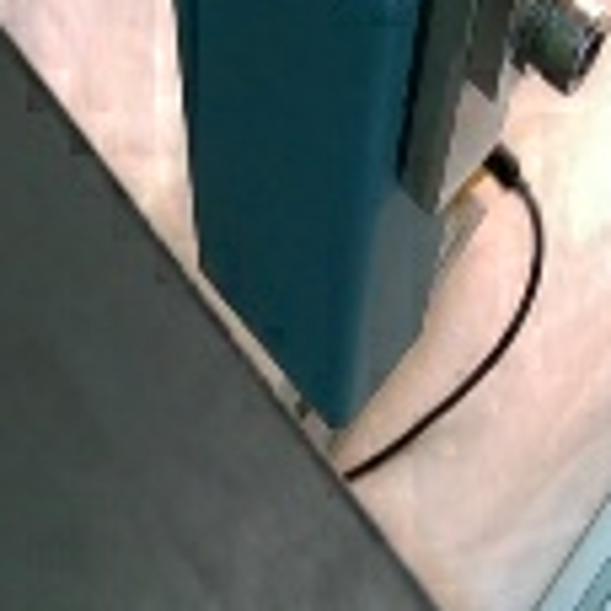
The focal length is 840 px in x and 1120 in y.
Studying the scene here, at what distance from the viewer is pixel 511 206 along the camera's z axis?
21.11 inches

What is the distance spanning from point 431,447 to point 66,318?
22.9 cm

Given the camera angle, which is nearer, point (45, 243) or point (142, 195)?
point (45, 243)

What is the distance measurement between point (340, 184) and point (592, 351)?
0.40 m

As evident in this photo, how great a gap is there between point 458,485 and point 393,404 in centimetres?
5.5

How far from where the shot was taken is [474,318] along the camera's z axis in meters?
0.53

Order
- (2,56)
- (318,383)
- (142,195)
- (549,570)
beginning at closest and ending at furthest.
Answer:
(318,383) < (549,570) < (2,56) < (142,195)

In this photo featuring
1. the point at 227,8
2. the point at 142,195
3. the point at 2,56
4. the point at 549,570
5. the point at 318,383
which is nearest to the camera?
the point at 227,8

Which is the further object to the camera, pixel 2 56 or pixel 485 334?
pixel 2 56

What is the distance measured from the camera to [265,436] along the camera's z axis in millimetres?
456

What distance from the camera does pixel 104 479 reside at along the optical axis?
16.96 inches

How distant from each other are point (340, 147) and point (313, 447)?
343mm

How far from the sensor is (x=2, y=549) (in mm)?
404

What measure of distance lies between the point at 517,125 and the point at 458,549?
0.662 feet

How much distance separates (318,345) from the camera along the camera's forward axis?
16.5 centimetres

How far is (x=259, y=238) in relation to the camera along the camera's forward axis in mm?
163

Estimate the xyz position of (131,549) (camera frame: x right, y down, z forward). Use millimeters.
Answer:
(-85, 89, 415)

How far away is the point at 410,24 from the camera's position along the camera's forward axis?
11.0cm

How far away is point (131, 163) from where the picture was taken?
25.57 inches

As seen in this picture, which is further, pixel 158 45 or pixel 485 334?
pixel 158 45

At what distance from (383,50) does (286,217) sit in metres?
0.04

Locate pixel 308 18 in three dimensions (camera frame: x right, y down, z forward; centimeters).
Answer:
(0.0, -3.1, 11.7)

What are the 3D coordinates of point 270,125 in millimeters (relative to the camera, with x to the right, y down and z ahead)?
(-6, -22, 138)
